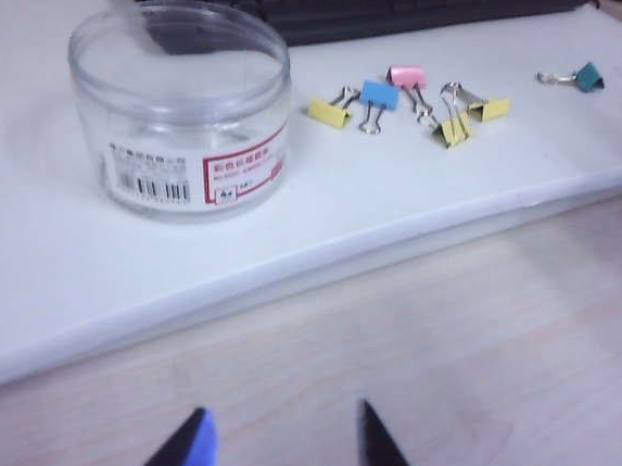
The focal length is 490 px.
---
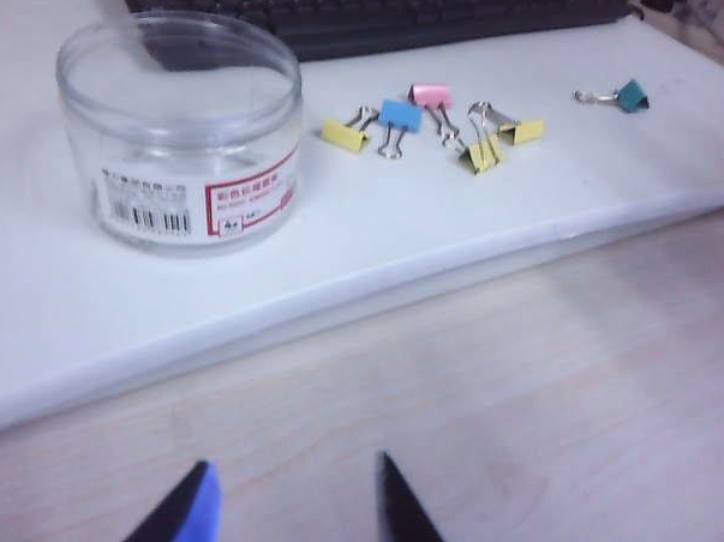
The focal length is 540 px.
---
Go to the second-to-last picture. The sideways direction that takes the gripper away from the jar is right.
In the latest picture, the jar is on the left.
